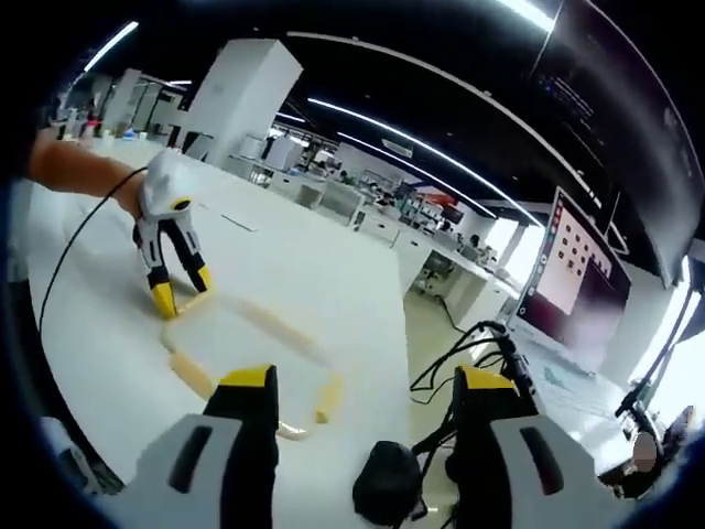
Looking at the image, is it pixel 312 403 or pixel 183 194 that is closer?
pixel 312 403

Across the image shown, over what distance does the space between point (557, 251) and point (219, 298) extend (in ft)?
1.695

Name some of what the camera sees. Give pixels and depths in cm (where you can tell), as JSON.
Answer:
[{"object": "black computer mouse", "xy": [386, 482]}, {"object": "box", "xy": [245, 353], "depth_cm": 23.4}]

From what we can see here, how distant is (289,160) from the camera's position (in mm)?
2466

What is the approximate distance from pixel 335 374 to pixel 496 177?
17.452ft

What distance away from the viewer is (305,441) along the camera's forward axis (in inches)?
6.86

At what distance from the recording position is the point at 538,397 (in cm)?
15.8

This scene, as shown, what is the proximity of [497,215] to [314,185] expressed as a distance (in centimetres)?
469.1

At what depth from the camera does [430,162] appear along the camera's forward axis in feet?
15.864

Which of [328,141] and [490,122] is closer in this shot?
[490,122]

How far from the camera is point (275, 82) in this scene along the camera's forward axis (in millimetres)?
2472

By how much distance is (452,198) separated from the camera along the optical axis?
5112mm

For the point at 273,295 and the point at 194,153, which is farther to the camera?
the point at 194,153

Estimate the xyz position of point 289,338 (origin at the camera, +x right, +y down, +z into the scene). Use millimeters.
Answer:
(-104, 95, 296)

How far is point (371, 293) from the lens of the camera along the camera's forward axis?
0.575 m

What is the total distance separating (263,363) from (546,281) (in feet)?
1.323

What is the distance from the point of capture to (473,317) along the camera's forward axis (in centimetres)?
265.3

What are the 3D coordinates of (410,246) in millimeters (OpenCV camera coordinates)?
(480, -247, 2463)
